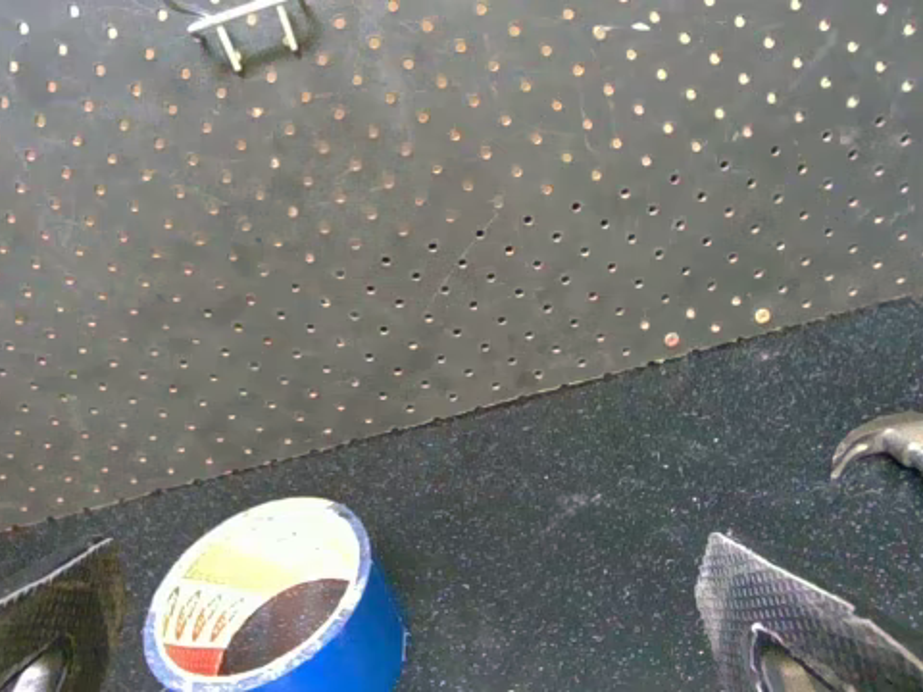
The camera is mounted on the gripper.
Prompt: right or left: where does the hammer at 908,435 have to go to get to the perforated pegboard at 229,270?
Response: Left

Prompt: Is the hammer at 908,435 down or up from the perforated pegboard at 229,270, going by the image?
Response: Down

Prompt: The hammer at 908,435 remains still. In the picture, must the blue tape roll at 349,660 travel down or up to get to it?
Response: Up

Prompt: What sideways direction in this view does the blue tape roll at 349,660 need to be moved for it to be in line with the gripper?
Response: Right

